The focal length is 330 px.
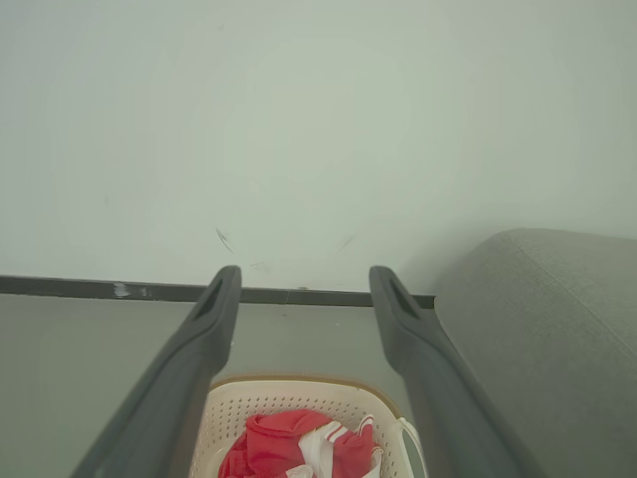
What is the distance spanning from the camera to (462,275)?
2.061ft

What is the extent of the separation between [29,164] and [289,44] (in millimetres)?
444

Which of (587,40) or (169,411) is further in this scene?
(587,40)

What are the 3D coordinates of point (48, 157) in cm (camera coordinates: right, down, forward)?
(-42.0, -12.6, 48.2)

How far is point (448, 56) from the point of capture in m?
0.49

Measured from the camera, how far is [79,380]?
1.689 feet

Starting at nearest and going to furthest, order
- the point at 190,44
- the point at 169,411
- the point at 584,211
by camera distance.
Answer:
the point at 169,411 → the point at 190,44 → the point at 584,211

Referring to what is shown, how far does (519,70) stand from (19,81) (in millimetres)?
753

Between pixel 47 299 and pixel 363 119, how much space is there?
0.69 meters

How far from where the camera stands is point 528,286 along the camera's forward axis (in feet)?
1.66

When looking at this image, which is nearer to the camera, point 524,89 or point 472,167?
point 524,89

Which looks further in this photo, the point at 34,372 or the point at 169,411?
the point at 34,372

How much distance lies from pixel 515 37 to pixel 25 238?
0.89m

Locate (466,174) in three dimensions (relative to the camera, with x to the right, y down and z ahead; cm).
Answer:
(28.9, -12.6, 63.4)

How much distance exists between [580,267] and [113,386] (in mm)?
757

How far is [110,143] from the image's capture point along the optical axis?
1.598 ft

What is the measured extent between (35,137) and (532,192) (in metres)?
0.91

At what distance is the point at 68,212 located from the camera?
0.54 m

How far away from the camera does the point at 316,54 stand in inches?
18.24

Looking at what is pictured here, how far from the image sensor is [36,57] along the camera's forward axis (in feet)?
1.32

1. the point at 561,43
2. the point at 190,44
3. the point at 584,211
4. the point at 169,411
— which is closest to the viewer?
the point at 169,411

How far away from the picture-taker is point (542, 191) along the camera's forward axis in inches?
27.20

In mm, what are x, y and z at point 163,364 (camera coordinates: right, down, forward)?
(-34, 27, 70)
